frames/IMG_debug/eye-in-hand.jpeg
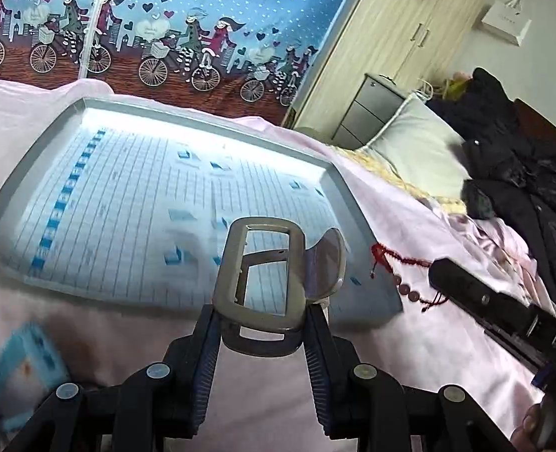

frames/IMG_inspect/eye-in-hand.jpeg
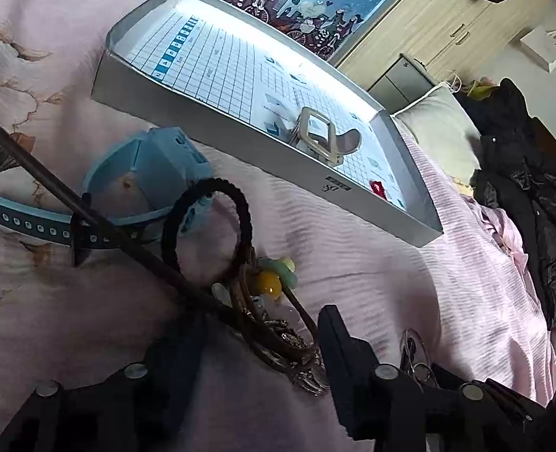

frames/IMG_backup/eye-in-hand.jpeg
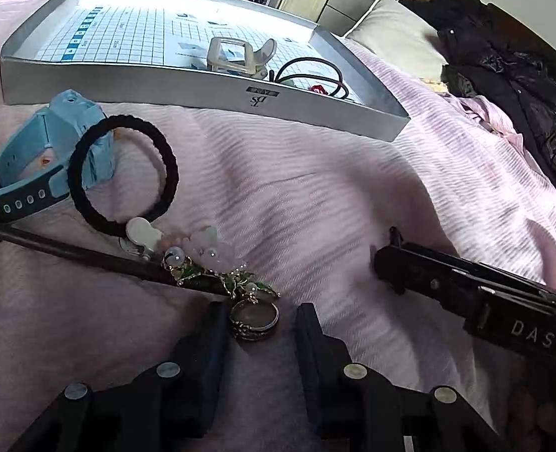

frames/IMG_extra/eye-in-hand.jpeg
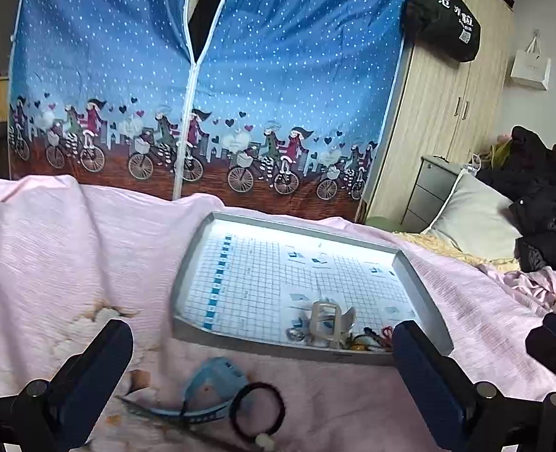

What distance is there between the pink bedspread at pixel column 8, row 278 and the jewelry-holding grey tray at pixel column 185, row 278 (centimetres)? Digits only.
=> 22.7
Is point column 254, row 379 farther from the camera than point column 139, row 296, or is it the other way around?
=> point column 139, row 296
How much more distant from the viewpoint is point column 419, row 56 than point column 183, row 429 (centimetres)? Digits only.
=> 89.0
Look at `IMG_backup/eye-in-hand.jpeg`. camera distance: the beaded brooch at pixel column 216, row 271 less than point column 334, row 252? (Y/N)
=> Y
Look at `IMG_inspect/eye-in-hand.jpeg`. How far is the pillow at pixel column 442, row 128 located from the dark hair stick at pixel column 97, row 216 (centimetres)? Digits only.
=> 97.2
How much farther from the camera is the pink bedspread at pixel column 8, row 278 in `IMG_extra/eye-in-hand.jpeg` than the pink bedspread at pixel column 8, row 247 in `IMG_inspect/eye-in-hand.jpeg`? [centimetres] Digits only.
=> 16.4
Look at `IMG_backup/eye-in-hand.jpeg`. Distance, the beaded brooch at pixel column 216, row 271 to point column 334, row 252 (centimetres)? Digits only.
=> 6.4
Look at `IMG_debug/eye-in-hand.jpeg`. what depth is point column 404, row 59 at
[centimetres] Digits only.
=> 115.2
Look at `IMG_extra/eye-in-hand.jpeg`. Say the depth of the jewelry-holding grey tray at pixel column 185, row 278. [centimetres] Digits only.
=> 36.3
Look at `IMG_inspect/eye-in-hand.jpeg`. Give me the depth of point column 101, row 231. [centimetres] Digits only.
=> 9.6
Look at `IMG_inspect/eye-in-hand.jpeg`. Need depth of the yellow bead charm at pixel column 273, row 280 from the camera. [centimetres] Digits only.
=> 15.3
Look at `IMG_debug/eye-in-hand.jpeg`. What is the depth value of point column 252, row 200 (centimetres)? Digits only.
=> 33.4
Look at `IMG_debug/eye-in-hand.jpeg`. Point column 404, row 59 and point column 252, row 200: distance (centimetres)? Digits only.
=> 124.7
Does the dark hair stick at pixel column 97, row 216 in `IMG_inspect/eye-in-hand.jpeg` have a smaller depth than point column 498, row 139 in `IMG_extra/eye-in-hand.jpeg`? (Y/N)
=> Y
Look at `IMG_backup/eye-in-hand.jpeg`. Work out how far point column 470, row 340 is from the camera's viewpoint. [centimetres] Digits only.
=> 14.5
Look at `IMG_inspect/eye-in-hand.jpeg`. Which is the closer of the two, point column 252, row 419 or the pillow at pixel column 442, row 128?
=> point column 252, row 419
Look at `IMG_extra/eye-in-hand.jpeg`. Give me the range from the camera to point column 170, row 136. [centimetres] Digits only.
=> 97.8
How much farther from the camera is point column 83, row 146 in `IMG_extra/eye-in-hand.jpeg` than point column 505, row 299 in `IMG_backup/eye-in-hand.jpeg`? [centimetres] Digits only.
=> 82.9
